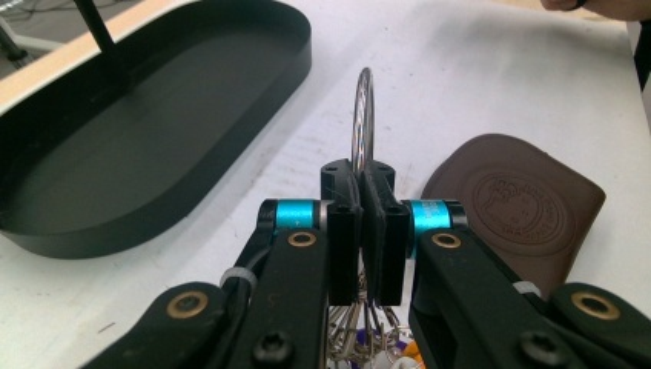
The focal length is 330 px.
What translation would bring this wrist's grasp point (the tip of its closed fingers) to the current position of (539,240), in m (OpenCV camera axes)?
(0.103, 0.022, 0.061)

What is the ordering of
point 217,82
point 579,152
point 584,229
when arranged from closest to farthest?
point 584,229, point 579,152, point 217,82

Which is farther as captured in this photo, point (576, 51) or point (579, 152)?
point (576, 51)

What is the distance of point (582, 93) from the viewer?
296mm

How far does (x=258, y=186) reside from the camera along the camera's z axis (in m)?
0.231

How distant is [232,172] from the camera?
0.783 feet

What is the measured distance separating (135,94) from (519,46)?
1.239 feet

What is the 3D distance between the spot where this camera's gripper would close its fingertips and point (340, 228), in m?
0.029

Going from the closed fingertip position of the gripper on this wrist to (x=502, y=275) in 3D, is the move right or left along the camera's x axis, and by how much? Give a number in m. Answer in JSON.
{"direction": "right", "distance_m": 0.023}

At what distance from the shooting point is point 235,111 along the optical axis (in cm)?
27.9

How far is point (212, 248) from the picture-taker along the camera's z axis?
20.3 cm

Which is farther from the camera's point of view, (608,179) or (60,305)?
(608,179)

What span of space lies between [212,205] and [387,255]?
166 mm

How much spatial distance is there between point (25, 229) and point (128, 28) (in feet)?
0.929

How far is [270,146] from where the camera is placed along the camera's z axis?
0.255 metres

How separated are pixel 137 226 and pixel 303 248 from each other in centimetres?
16.0

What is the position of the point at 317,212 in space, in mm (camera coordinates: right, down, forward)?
(-2, 8, 89)

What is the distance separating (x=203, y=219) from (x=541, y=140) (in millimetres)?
258

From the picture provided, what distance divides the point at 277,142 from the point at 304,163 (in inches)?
1.24

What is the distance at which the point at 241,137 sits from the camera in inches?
9.52

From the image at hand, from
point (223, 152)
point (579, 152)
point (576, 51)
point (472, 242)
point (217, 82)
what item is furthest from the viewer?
point (576, 51)

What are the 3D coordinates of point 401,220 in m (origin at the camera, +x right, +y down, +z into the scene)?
(0.018, 0.009, 0.081)

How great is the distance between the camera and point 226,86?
0.300 m

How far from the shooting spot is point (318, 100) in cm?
28.9

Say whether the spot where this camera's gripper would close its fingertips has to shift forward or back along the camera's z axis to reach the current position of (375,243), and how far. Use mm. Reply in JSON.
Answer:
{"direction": "back", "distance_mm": 29}

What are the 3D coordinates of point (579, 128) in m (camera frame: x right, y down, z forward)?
(0.206, -0.046, 0.269)

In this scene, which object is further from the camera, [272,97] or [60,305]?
[272,97]
